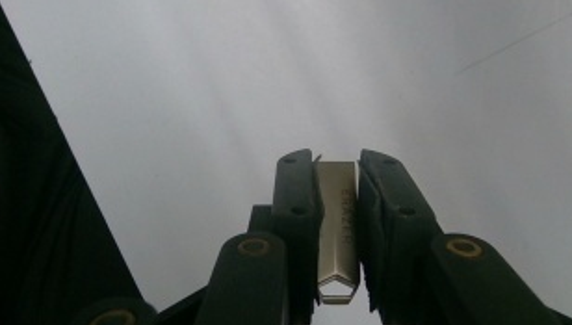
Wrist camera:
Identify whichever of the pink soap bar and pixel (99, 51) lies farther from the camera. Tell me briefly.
This photo doesn't show any pink soap bar.

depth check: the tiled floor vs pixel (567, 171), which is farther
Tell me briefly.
I don't see a tiled floor.

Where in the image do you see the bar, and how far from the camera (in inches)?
(338, 231), 3 inches

